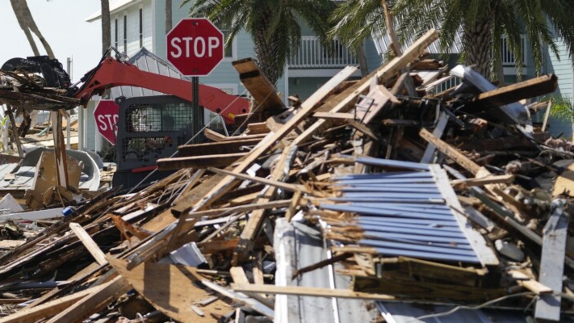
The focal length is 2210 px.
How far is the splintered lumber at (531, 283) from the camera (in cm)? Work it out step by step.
Edges: (511, 269), (552, 293)
Physical size ≈ 26.2 cm
Apparent size = sqrt((552 - 511)^2 + (293 - 269)^2) = 48 px
Distance = focal length * physical size / apparent size = 2210 * 26.2 / 48 = 1206.3 cm
